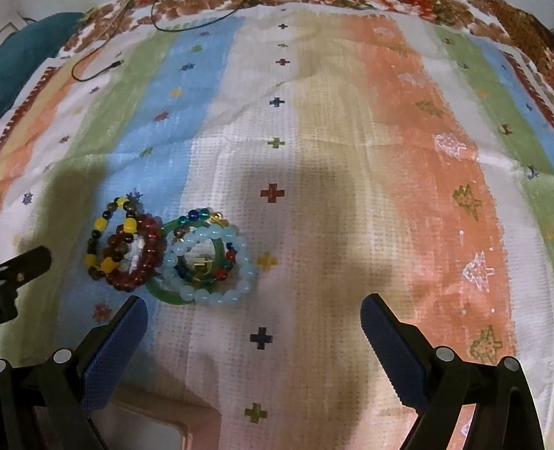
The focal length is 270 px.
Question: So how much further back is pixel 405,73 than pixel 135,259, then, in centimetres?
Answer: Roughly 10.7 centimeters.

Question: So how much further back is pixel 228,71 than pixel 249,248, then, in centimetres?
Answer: Roughly 11.6 centimeters.

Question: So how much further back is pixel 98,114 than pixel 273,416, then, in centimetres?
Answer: Roughly 16.4 centimeters.

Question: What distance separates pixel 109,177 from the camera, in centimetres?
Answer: Roughly 25.5 centimeters.

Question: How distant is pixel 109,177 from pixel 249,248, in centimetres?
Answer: Roughly 18.6 centimeters.

